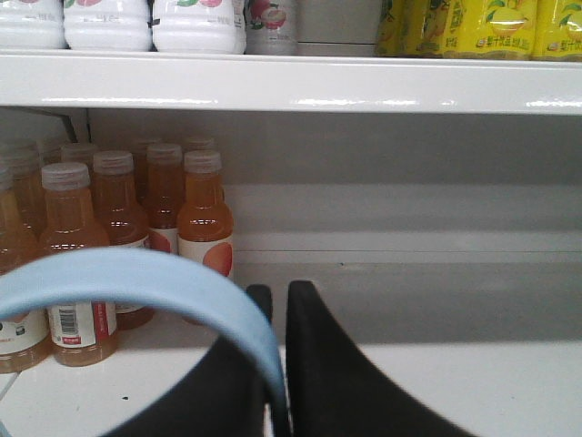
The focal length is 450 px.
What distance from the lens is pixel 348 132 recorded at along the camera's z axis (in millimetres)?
622

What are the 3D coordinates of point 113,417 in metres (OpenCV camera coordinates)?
(-0.146, 0.190, 0.392)

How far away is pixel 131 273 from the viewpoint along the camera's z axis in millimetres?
89

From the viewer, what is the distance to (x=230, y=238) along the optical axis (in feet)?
1.637

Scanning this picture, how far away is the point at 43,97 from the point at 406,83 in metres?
0.208

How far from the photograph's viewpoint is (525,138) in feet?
2.076

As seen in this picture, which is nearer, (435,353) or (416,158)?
(435,353)

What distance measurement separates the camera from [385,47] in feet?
1.784

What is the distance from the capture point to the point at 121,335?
500 millimetres

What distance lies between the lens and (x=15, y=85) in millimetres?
242

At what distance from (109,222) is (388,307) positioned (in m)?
0.347

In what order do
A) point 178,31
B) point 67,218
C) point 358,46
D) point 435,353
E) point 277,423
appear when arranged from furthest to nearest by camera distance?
point 358,46 > point 435,353 > point 67,218 > point 178,31 > point 277,423

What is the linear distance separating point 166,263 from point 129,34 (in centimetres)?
23.6

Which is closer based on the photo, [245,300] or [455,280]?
[245,300]

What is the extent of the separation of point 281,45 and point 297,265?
32.5cm

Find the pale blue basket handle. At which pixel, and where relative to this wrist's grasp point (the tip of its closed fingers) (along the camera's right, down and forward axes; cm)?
(136, 278), offset (-2.8, -1.5, -3.3)

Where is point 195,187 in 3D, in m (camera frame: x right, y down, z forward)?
(-0.091, -0.013, 0.478)

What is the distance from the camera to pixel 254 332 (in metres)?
0.086
